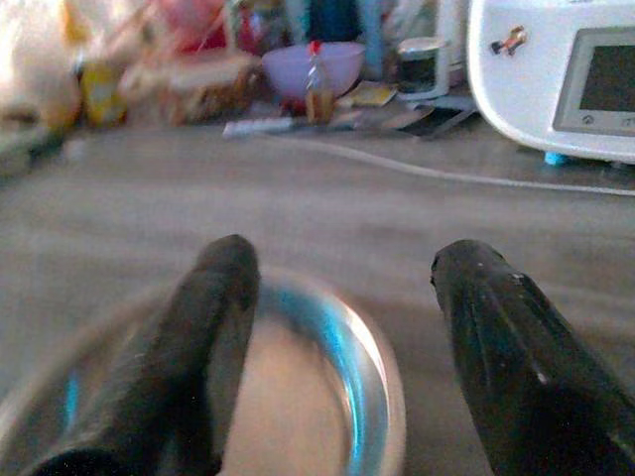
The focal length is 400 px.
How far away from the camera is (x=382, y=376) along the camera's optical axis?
14.3 cm

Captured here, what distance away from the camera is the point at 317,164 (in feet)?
1.17

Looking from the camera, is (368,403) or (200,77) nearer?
(368,403)

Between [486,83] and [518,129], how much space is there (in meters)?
0.04

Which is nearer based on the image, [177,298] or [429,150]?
[177,298]

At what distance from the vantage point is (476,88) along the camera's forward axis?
31.1 cm

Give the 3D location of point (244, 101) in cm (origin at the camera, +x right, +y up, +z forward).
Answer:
(-9.1, 16.4, 50.3)

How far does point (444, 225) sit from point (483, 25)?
0.542ft

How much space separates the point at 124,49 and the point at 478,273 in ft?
1.87

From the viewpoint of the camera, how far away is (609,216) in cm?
23.5

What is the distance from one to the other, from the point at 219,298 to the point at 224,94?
46.1 cm

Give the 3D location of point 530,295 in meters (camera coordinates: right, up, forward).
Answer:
(0.037, -0.011, 0.069)

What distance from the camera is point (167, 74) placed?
0.46m

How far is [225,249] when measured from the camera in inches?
3.51

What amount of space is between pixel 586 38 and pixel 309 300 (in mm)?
254

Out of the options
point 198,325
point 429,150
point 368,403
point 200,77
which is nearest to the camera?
point 198,325

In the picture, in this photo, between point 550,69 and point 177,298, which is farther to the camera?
point 550,69

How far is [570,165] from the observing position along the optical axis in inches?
11.20

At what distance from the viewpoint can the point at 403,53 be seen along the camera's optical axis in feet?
1.51

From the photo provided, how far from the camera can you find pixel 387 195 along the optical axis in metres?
0.29

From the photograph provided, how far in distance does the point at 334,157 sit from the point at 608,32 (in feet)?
0.69

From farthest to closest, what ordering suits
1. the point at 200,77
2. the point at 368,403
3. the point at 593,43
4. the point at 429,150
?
the point at 200,77 > the point at 429,150 > the point at 593,43 > the point at 368,403

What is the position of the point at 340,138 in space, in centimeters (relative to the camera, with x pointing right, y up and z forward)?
(2.4, 9.4, 40.0)
